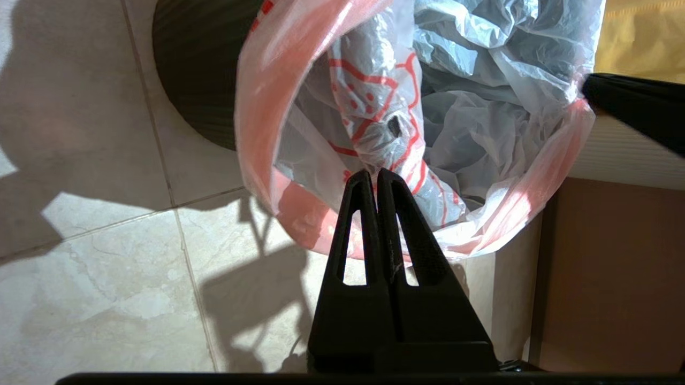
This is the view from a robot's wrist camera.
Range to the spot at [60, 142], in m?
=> 0.277 metres.
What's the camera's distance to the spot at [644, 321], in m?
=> 1.025 metres.
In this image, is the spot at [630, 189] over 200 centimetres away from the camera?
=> No.
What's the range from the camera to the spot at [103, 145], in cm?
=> 29.6 centimetres.
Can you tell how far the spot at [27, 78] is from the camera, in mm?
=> 258 millimetres.
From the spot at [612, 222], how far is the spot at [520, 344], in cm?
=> 51.9 centimetres.
